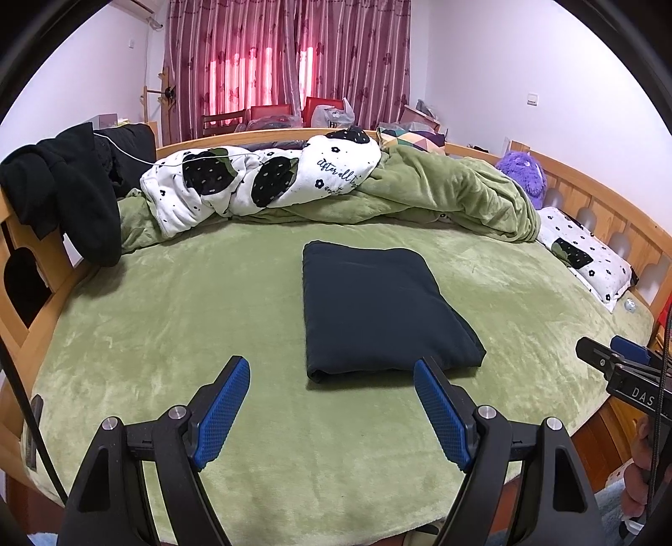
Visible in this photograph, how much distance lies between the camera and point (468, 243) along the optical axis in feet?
2.370

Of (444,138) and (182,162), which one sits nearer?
(182,162)

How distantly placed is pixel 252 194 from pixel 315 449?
652 millimetres

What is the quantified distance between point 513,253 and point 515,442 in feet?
2.821

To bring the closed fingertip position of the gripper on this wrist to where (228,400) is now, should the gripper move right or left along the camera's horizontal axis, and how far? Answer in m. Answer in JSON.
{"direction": "left", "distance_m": 0.042}

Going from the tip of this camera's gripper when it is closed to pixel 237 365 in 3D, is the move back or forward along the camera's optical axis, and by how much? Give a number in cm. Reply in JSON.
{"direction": "back", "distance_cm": 2.3}

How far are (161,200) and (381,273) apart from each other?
0.622 meters

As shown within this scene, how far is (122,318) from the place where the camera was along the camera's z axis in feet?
1.307

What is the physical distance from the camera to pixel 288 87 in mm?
1671

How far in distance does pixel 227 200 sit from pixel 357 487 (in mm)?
741

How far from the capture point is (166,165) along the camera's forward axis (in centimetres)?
59.6

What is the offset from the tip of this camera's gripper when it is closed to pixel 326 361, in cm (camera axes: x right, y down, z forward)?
(-0.6, 5.2, 18.5)

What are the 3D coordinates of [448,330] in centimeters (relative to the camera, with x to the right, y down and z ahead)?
(17.6, 5.8, 35.8)

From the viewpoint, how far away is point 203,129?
1.748 meters

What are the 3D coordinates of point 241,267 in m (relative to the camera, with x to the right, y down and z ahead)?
(-0.203, -0.055, 0.554)

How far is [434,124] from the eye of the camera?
1.783 meters

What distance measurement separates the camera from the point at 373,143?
0.755 m

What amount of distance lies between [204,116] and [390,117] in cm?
175.7

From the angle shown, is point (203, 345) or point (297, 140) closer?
point (203, 345)

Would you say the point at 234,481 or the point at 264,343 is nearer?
the point at 234,481

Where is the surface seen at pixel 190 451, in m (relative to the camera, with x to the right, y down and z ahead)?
(-0.045, 0.050, 0.062)

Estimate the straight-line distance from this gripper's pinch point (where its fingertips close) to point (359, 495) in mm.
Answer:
212

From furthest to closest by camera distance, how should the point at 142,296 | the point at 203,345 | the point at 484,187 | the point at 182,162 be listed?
the point at 484,187 > the point at 182,162 > the point at 142,296 > the point at 203,345

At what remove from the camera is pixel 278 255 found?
1.956 feet

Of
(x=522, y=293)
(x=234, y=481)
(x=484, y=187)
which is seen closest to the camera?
(x=234, y=481)

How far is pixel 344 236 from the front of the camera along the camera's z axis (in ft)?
2.252

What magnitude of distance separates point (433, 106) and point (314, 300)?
7.868 ft
